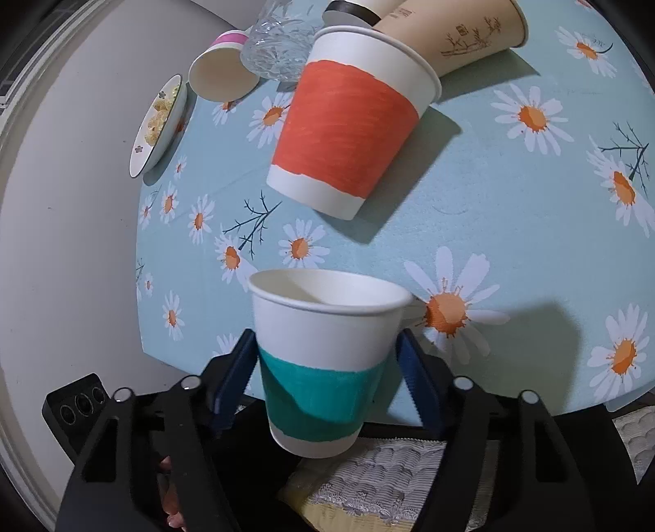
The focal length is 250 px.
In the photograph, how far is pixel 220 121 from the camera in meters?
0.239

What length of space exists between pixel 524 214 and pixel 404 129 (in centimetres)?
7.8

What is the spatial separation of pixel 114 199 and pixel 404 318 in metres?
0.790

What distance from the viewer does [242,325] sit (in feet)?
0.669

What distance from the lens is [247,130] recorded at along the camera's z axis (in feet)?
0.694

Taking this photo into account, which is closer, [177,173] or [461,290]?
[461,290]

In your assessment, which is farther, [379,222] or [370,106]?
[379,222]

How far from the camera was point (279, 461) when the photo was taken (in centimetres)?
31.9

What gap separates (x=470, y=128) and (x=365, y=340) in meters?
0.134

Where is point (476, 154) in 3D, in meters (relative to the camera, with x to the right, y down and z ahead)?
(0.086, -0.067, 0.112)

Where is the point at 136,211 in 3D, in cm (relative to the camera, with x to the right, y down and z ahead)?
(-56.1, -18.1, 58.2)

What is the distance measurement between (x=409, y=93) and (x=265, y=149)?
0.142 meters

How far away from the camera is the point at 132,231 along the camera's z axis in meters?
0.568

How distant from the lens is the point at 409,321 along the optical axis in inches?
5.26

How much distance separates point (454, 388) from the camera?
0.069 metres

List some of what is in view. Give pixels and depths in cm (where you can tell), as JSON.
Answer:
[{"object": "orange-banded cup", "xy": [348, 131], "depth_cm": 9.7}, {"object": "daisy tablecloth", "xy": [511, 228], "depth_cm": 10.4}, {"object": "teal band", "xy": [319, 368]}, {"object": "tan cup", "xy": [462, 37]}]

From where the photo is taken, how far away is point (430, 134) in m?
0.126

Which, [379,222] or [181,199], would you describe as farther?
[181,199]
